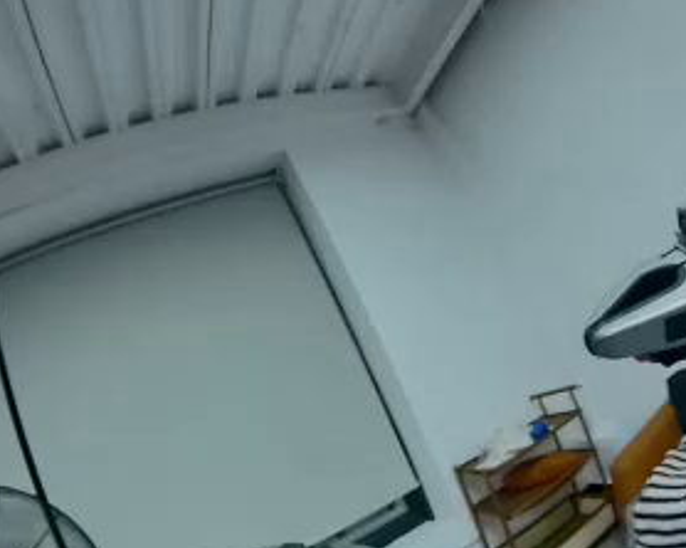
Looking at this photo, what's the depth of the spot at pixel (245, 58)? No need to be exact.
The camera is 1.8m from the spot at pixel (245, 58).
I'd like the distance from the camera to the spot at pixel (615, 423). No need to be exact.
1.8m or so.
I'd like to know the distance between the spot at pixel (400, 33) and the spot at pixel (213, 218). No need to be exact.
It comes to 1.5m.
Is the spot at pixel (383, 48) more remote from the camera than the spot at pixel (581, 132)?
yep
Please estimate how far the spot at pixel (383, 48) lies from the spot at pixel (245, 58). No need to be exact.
It comes to 0.9m.
